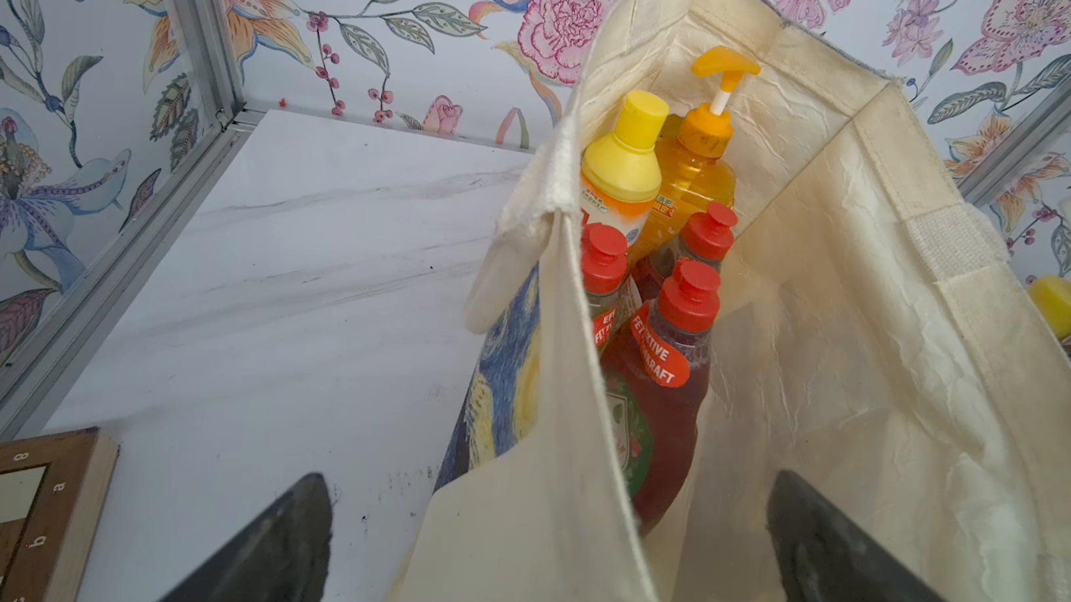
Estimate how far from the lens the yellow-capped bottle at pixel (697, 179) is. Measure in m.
0.319 metres
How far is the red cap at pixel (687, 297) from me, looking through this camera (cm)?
21.9 centimetres
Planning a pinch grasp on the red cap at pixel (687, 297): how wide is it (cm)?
2.9 centimetres
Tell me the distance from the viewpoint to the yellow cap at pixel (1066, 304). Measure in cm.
23.0 centimetres
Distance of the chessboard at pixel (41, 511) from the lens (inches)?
9.3 inches
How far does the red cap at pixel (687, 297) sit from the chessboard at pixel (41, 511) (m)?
0.358 metres
